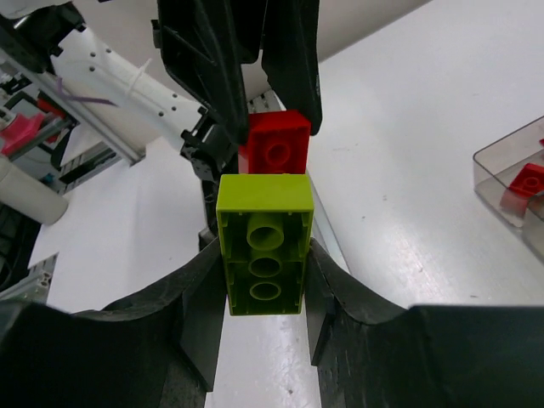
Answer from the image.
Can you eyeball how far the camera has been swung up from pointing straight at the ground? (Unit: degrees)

about 44°

